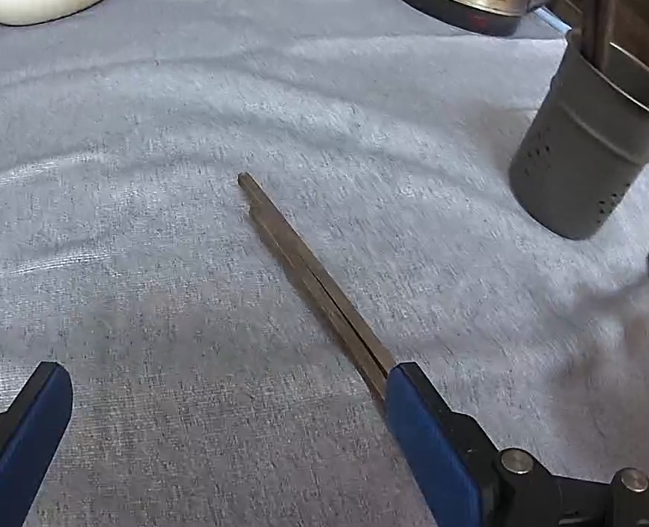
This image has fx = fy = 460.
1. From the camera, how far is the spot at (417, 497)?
I'd say 6.2 inches.
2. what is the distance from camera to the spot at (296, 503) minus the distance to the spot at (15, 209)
Close to -1.9 inches.
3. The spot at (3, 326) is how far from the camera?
It's 6.3 inches away.
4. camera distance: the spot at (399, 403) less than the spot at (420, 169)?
yes
